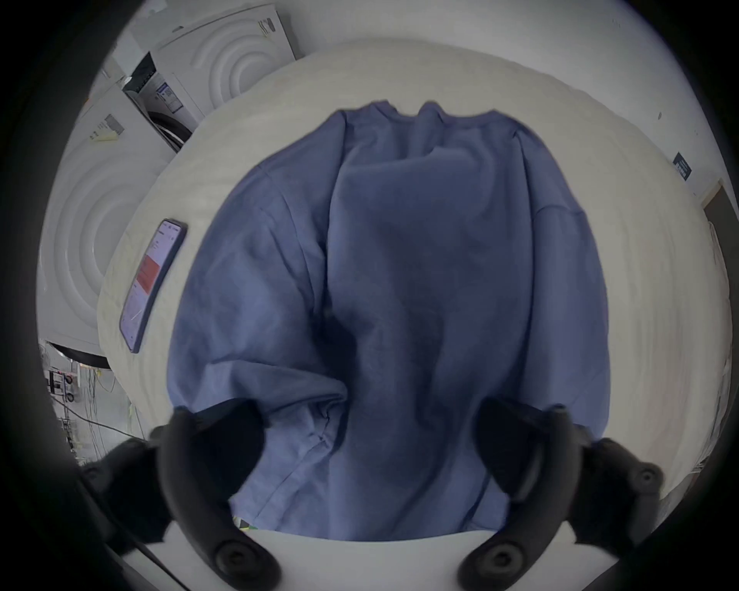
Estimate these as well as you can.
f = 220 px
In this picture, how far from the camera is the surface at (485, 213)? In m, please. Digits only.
0.122
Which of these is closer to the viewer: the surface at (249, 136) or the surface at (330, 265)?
surface at (330, 265)
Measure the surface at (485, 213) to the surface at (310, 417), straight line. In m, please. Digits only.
0.154
